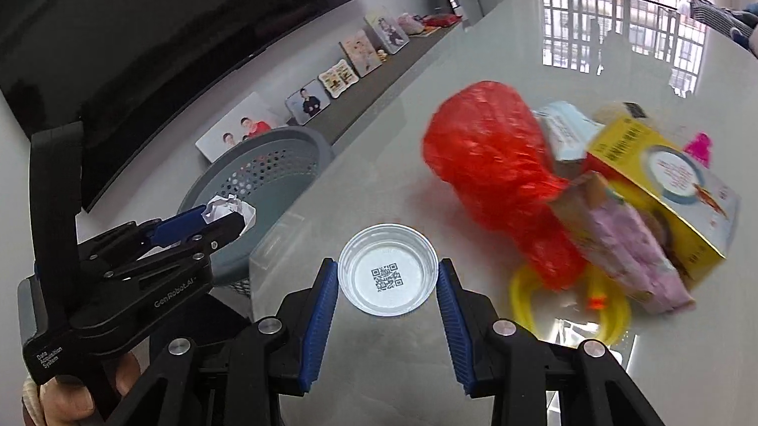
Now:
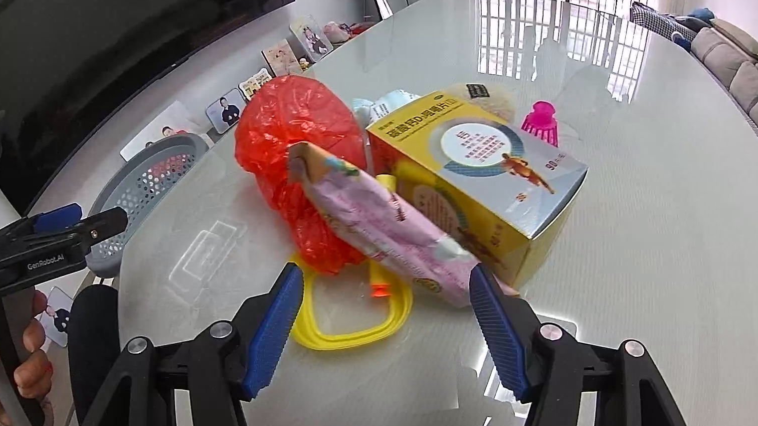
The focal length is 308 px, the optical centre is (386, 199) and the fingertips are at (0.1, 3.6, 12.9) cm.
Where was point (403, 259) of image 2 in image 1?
[638, 276]
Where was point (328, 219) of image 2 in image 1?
[584, 241]
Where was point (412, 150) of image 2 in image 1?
[633, 175]
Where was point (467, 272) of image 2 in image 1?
[673, 284]
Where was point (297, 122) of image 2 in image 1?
[520, 136]
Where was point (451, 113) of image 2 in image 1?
[644, 139]
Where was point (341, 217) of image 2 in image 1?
[602, 241]
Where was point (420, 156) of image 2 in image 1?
[641, 181]
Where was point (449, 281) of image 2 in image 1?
[660, 292]
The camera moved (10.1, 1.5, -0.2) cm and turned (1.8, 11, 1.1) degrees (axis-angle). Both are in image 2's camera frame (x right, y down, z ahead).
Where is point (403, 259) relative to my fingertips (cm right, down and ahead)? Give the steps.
Match in image 1: (638, 276)
Lens distortion: too large to triangulate
Depth by eye ≈ 14.3 cm
Right of the camera = (x − centre x) × depth ÷ focal length = (403 − 386) × 14.3 ÷ 308 = 0.8 cm
Down from the camera = (y − centre y) × depth ÷ focal length = (259 − 199) × 14.3 ÷ 308 = 2.8 cm
From the fingertips = (right, down, depth) − fingertips = (0.8, 2.8, 14.3) − (0.1, 3.6, 12.9) = (0.7, -0.8, 1.4) cm
Between the fingers? no
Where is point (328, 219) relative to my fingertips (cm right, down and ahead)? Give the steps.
Match in image 1: (584, 241)
Lens distortion: too large to triangulate
Depth by eye ≈ 14.5 cm
Right of the camera = (x − centre x) × depth ÷ focal length = (328 − 386) × 14.5 ÷ 308 = -2.7 cm
Down from the camera = (y − centre y) × depth ÷ focal length = (219 − 199) × 14.5 ÷ 308 = 0.9 cm
From the fingertips = (right, down, depth) − fingertips = (-2.7, 0.9, 14.5) − (0.1, 3.6, 12.9) = (-2.8, -2.7, 1.6) cm
Between the fingers? no
